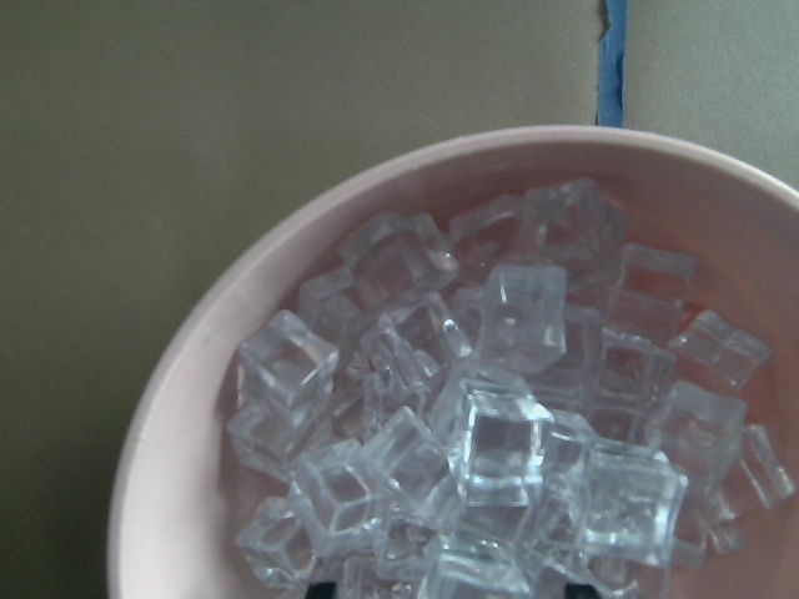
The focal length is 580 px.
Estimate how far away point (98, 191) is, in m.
0.212
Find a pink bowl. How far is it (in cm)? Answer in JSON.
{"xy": [692, 200], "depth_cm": 14.2}
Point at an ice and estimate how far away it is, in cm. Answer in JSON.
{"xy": [522, 336], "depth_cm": 15.7}
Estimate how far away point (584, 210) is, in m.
0.154
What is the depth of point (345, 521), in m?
0.165
